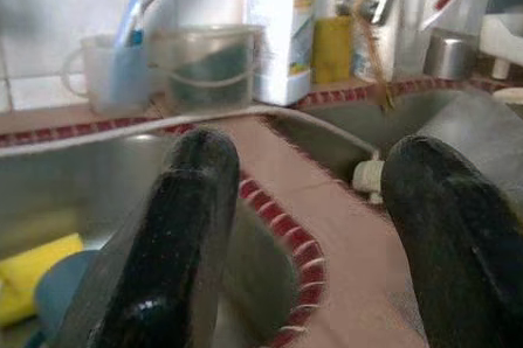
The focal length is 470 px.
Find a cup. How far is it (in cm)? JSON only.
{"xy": [116, 70], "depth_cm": 49.7}
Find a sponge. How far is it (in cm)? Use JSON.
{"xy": [20, 272], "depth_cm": 45.9}
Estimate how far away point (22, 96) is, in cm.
51.7
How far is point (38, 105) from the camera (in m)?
0.527
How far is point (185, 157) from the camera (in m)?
0.091
